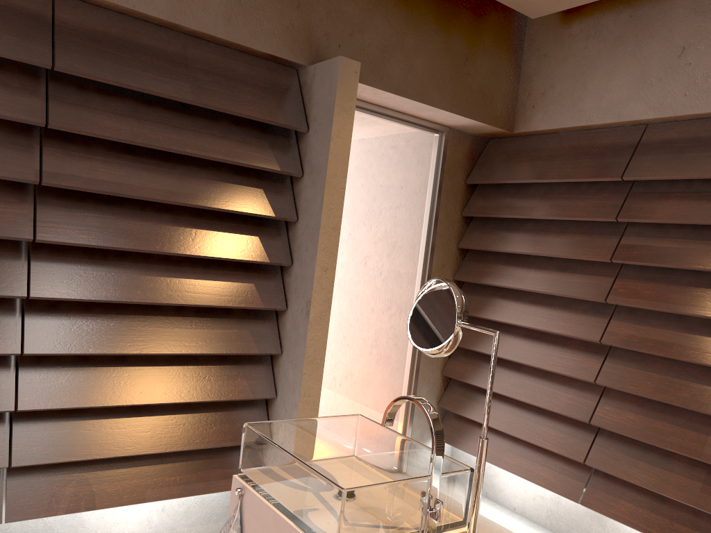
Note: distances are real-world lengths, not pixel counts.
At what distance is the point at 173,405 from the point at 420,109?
1.87 m

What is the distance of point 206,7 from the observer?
2364mm

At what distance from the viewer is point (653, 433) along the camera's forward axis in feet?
8.61

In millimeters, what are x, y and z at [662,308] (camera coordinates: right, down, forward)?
(1304, 179, 2620)

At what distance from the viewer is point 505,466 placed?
10.6ft

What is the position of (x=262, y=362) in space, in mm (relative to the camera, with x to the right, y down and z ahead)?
(-398, 413, 2645)

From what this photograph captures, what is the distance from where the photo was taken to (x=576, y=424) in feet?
9.80

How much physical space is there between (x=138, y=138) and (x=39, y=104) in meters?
0.32

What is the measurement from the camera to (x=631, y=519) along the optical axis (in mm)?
2663

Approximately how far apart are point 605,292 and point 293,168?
154 cm

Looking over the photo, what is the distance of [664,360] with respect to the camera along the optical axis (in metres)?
2.68

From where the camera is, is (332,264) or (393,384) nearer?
(332,264)

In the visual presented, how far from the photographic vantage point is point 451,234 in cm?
359

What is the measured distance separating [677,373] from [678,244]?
547 millimetres

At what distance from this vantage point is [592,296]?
2890 mm

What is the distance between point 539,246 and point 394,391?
1.13m

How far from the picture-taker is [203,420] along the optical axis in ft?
8.15

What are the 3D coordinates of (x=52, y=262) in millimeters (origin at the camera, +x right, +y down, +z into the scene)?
(-1041, -13, 2115)

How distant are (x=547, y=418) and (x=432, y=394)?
725mm

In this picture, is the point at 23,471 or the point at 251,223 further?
the point at 251,223

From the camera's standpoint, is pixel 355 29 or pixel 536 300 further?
pixel 536 300

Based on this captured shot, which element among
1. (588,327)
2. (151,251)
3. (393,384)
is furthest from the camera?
(393,384)

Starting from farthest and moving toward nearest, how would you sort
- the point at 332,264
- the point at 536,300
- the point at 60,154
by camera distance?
1. the point at 536,300
2. the point at 332,264
3. the point at 60,154
